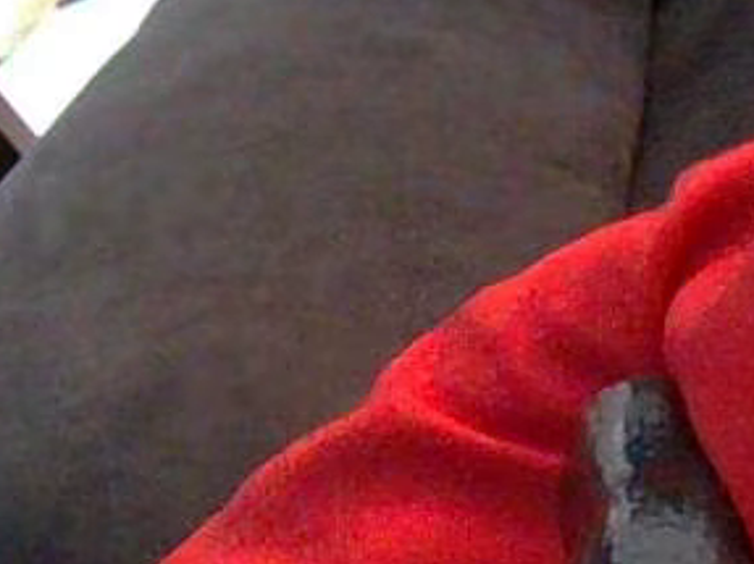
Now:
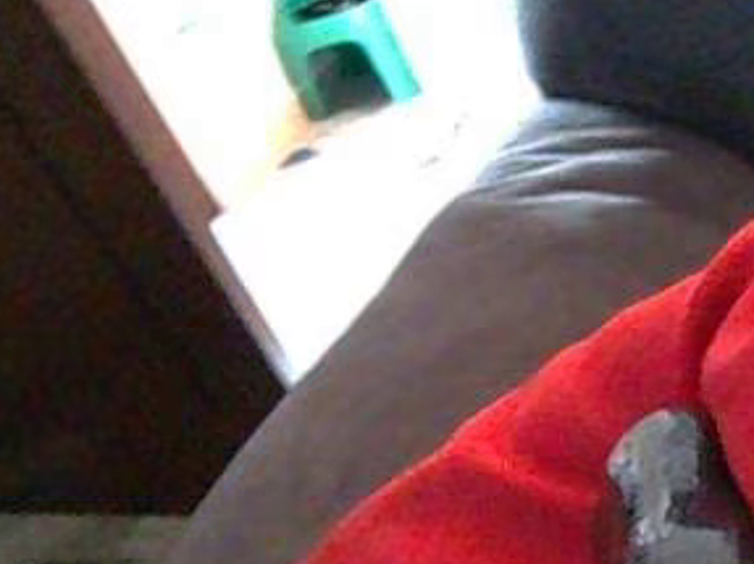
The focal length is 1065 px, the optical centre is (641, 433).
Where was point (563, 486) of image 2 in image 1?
moved
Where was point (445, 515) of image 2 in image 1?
moved
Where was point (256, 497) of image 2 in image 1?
out of view
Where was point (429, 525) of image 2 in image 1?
moved
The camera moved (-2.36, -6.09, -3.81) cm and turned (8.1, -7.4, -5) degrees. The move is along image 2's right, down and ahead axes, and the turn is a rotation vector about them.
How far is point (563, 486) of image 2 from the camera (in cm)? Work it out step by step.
Same point in image 1: it moved, so can't triangulate
Depth: about 11.7 cm
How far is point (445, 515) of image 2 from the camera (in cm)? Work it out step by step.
Same point in image 1: it moved, so can't triangulate
Depth: about 12.4 cm
